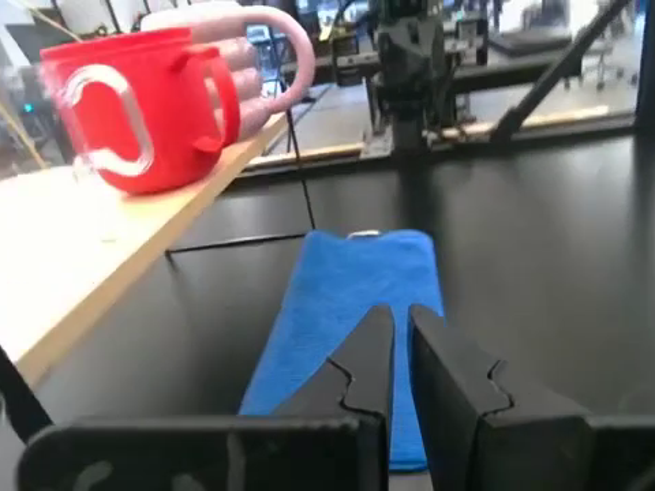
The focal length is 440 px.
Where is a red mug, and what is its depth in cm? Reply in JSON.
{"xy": [105, 72], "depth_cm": 17.6}
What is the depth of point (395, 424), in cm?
26.4
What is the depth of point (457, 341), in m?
0.083
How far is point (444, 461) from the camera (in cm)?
7.7
